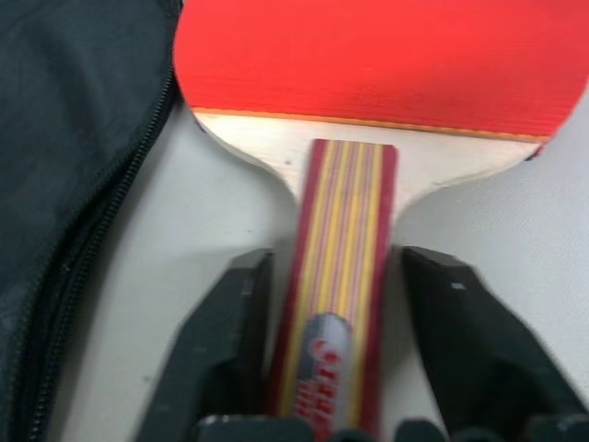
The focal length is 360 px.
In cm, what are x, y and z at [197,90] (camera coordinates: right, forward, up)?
(-3.1, 12.2, 4.4)

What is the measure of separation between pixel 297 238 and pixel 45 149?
3.87 inches

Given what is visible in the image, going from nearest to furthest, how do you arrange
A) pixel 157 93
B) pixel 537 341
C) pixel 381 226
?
pixel 537 341
pixel 381 226
pixel 157 93

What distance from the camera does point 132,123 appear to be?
0.129m

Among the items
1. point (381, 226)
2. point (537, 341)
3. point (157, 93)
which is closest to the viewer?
point (537, 341)

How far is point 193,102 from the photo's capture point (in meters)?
0.122

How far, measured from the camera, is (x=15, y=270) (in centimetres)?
10.5

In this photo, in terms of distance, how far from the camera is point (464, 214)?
0.365 feet

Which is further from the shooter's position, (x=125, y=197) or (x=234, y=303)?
(x=125, y=197)

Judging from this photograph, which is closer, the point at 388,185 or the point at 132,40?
the point at 388,185

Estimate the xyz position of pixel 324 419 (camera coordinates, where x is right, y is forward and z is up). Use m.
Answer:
(0.007, 0.075, -0.042)

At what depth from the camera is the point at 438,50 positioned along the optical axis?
0.117m

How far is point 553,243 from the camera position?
109mm

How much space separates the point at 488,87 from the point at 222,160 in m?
0.091

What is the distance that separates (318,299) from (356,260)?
14 mm

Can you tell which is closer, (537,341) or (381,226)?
(537,341)

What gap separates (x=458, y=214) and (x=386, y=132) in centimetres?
3.4

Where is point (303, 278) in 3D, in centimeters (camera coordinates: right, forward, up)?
(0.3, 9.0, -1.4)

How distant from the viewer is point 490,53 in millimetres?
114

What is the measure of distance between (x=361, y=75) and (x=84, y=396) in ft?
0.412

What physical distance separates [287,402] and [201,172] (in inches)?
3.21

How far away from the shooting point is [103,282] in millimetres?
110

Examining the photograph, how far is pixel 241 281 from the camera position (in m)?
0.079
